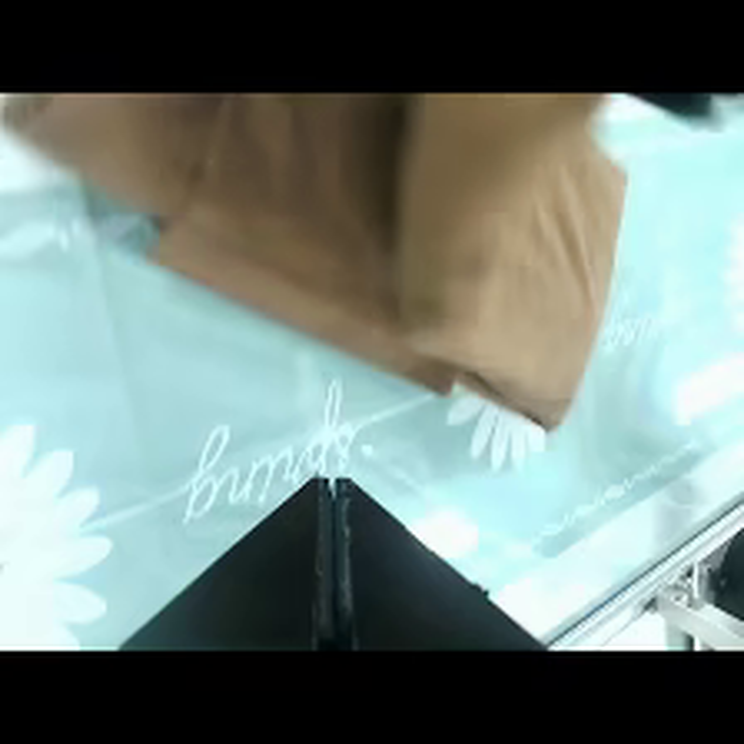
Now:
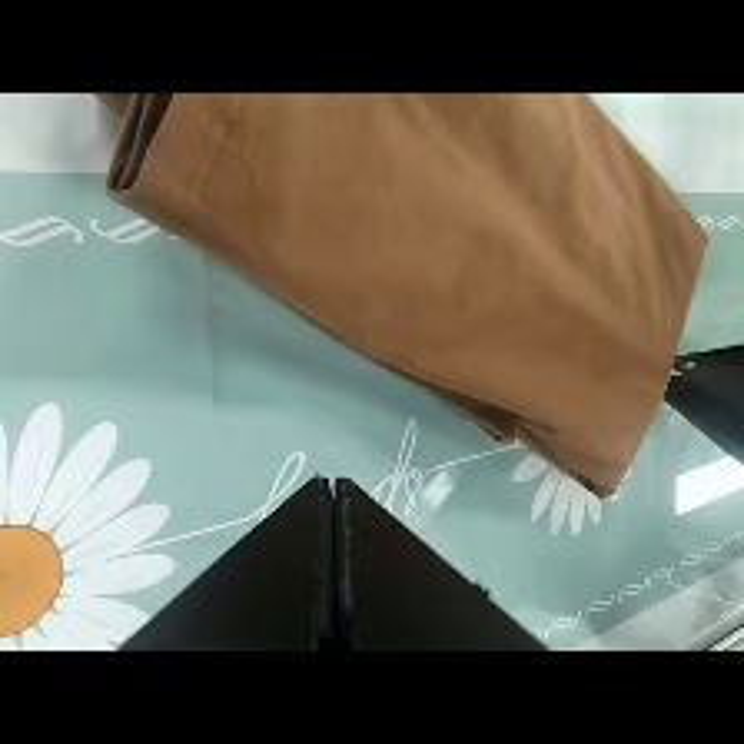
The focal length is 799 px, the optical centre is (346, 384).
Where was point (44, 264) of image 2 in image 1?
out of view
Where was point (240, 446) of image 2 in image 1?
[162, 426]
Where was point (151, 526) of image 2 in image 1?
[82, 512]
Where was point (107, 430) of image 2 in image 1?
[25, 429]
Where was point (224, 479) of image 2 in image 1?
[150, 460]
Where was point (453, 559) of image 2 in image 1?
[395, 504]
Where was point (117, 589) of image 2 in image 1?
[59, 574]
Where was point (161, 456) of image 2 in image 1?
[83, 446]
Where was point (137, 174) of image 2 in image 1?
moved
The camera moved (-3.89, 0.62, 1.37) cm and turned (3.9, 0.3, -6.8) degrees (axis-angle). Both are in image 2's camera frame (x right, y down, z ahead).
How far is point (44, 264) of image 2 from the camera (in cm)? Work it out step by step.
Match in image 1: out of view, so can't triangulate
Depth by eye ~ 26.1 cm
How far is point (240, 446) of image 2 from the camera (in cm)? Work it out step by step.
Match in image 1: (162, 426)
Lens distortion: small
Corrected for the turn = (162, 426) rotated by (-3.9, -0.3, 6.8) degrees = (150, 458)
Disparity in x = 150 - 240 = -90 px
Pixels from centre = 150 - 346 = -196 px
Depth = (focal length * move right - pixels from centre * move ahead) / disparity = (799 * (-3.89) - (-196) * 1.37) / (-90) = (-3108.11 - (-268.52)) / (-90) = -2839.59 / (-90) = 31.6 cm
